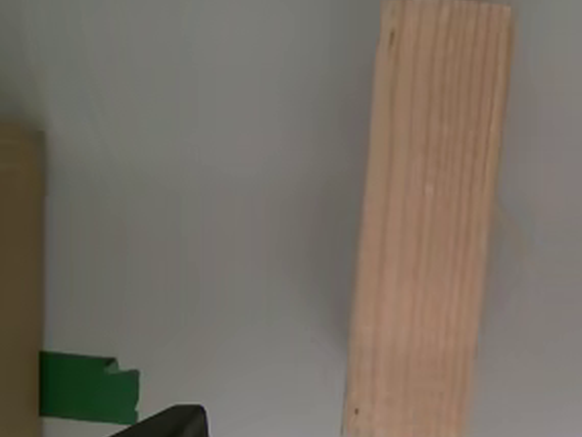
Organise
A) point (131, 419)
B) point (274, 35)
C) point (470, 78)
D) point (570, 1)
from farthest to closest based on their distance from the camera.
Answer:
point (131, 419)
point (274, 35)
point (570, 1)
point (470, 78)

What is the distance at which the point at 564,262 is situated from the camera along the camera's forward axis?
0.879 ft

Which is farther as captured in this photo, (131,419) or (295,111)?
(131,419)

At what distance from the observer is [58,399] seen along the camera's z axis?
312 millimetres

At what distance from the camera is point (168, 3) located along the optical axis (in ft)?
0.937

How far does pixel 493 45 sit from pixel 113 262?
0.161 m

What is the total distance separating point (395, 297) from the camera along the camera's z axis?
0.716 feet

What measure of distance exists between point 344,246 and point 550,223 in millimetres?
73

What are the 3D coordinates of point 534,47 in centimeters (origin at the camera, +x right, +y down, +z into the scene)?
(8.1, -5.7, 26.2)

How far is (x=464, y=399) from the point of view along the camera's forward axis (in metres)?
0.219

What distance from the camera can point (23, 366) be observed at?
11.72 inches

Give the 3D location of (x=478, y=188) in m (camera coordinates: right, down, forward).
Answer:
(0.051, -0.008, 0.212)

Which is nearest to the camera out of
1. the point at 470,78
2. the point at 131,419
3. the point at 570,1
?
the point at 470,78

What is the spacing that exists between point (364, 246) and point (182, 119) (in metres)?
0.099

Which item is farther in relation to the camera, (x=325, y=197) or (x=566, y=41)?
(x=325, y=197)

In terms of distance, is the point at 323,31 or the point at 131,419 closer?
the point at 323,31

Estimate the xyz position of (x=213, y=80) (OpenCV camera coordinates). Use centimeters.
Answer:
(-2.5, -4.6, 28.6)

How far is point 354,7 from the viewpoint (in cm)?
27.3

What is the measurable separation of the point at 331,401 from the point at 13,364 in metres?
0.110

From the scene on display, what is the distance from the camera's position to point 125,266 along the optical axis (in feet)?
0.987

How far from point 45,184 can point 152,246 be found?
43 mm

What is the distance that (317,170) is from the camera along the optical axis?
0.282m

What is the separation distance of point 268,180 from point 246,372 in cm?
7.1
